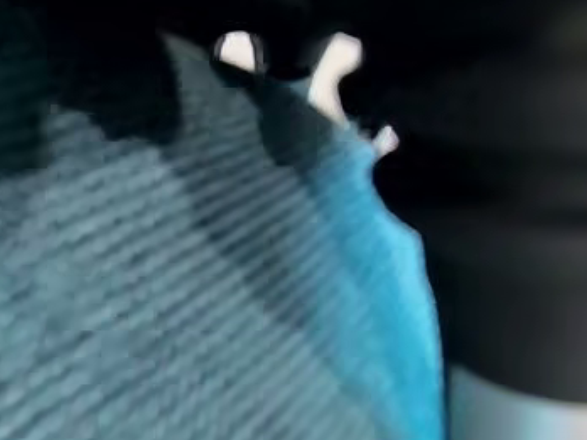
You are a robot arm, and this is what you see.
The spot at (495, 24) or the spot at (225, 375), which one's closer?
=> The spot at (495, 24).
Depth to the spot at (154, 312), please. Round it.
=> 7 cm.
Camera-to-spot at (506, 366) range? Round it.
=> 6 cm.
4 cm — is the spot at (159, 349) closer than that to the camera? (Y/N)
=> N.
